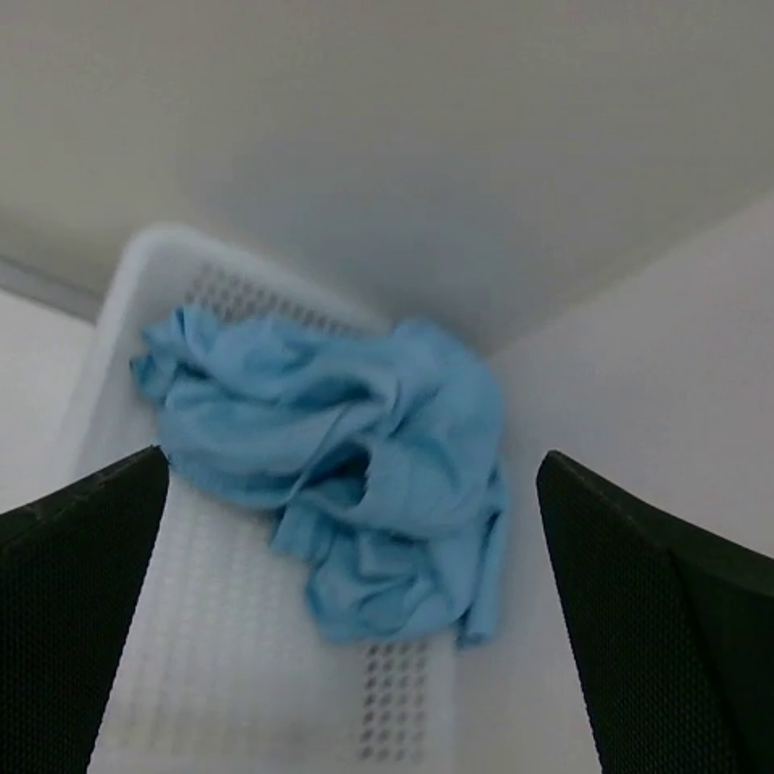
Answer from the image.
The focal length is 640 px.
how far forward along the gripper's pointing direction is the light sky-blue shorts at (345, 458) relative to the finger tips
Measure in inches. 6.0
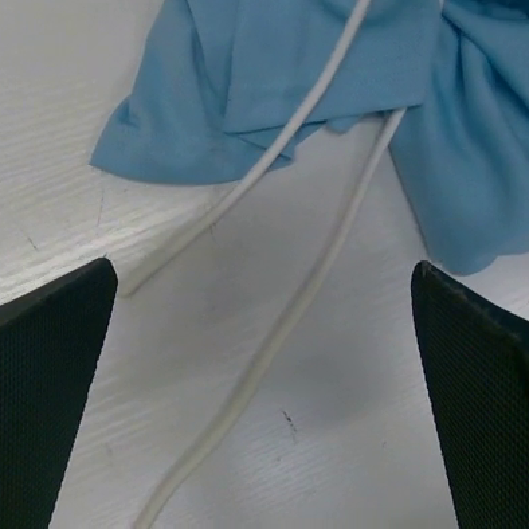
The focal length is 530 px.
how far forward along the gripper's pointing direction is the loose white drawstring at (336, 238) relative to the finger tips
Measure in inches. 3.0
